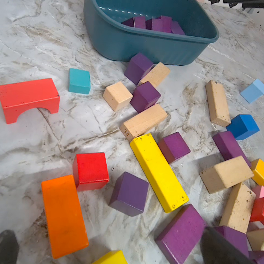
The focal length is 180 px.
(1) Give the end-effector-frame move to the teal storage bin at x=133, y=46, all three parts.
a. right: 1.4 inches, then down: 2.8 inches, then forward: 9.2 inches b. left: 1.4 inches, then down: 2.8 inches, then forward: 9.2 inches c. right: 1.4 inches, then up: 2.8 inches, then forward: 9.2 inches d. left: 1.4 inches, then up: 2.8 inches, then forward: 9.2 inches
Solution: c
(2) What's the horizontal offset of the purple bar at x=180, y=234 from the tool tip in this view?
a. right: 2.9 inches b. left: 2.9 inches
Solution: a
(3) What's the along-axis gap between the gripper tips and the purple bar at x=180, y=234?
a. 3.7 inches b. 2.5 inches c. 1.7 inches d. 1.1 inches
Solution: b
